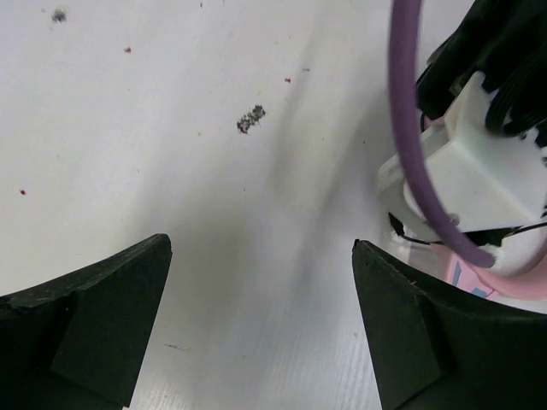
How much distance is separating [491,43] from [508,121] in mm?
42

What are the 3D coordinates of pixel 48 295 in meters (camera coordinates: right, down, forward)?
(-0.054, 0.021, 0.079)

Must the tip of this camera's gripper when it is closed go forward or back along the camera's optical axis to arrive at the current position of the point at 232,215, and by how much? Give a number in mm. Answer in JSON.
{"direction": "forward", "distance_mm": 97}

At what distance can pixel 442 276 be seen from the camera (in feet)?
0.755

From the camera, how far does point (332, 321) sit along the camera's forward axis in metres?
0.242

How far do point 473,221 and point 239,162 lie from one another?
16.2cm

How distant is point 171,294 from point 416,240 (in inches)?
7.45

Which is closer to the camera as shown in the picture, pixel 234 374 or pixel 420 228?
pixel 420 228

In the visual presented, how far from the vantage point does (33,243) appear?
0.718 feet

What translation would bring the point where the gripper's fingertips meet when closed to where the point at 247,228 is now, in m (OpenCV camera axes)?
(-0.013, -0.002, 0.097)

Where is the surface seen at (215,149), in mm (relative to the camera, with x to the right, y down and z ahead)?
(-44, -44, 256)

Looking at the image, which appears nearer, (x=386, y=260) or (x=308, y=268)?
(x=386, y=260)

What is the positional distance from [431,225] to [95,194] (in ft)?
0.697

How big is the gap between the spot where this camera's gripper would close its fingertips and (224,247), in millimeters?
96

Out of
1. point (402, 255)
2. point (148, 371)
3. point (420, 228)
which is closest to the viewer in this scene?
point (420, 228)

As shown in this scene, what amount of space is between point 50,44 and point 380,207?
0.284m

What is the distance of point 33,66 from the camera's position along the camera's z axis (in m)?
0.246

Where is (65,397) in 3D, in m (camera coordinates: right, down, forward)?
(-0.050, 0.046, 0.080)

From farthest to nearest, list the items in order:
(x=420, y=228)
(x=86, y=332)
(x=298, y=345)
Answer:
(x=298, y=345), (x=420, y=228), (x=86, y=332)

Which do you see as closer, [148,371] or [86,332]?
[86,332]

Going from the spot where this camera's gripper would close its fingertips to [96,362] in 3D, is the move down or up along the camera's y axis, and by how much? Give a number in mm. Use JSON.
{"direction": "down", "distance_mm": 25}

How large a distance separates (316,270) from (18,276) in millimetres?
199

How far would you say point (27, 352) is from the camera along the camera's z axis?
6.5 centimetres

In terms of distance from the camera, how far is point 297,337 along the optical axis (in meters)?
0.235

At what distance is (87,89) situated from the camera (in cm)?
24.9

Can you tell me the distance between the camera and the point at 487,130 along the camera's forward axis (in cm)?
14.6

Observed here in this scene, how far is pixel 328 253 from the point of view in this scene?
25.3 cm
